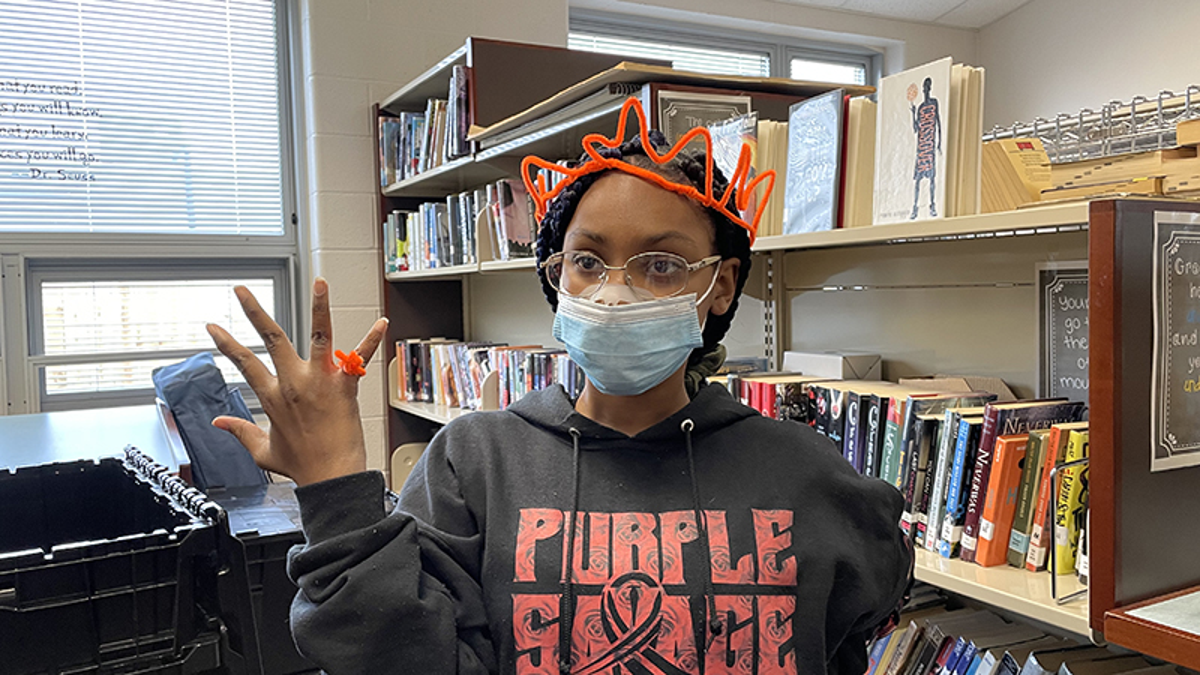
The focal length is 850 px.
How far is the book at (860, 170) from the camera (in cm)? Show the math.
Endpoints: (861, 96), (855, 226)
True size ~ 22.2 cm
Size in pixels = sqrt((861 - 855)**2 + (226 - 96)**2) = 130 px
Distance = focal length * true size / size in pixels = 850 * 22.2 / 130 = 145.2 cm
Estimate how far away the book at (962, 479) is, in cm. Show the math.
Endpoints: (972, 419), (946, 556)
True size ~ 21.3 cm
Size in pixels = sqrt((972 - 946)**2 + (556 - 419)**2) = 139 px
Distance = focal length * true size / size in pixels = 850 * 21.3 / 139 = 130.3 cm
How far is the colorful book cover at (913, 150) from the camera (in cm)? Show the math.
Endpoints: (915, 67), (908, 220)
True size ~ 23.9 cm
Size in pixels = sqrt((915 - 908)**2 + (220 - 67)**2) = 153 px
Distance = focal length * true size / size in pixels = 850 * 23.9 / 153 = 132.8 cm
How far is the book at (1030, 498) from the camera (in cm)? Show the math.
Endpoints: (1040, 429), (1014, 566)
True size ~ 20.3 cm
Size in pixels = sqrt((1040 - 1014)**2 + (566 - 429)**2) = 139 px
Distance = focal length * true size / size in pixels = 850 * 20.3 / 139 = 124.1 cm
